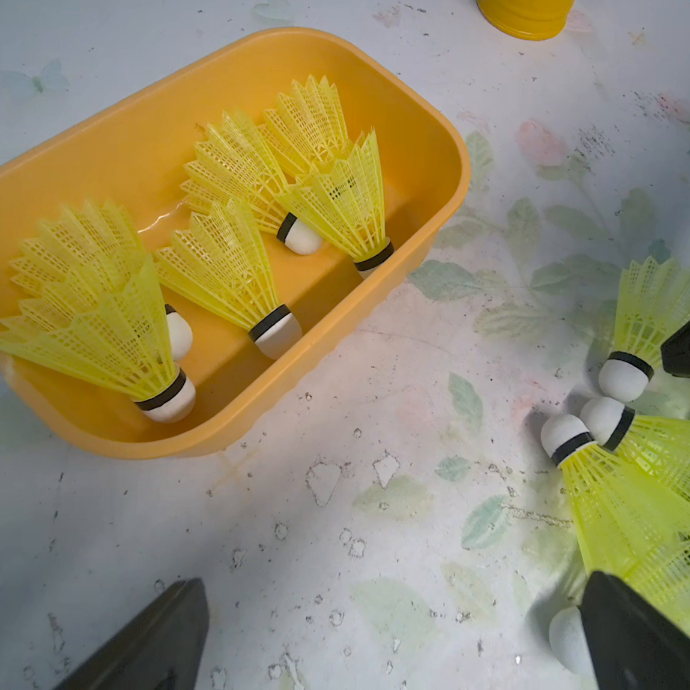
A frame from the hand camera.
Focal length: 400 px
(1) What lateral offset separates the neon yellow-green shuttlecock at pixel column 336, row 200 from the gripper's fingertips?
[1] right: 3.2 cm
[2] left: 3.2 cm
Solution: 2
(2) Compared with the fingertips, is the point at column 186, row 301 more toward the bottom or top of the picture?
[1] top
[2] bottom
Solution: 1
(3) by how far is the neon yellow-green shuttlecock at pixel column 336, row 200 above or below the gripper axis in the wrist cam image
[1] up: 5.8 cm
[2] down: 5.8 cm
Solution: 1
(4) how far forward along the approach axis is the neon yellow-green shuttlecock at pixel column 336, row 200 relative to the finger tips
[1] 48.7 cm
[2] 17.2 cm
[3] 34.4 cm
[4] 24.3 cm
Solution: 2
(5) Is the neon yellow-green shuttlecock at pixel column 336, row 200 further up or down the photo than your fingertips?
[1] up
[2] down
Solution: 1
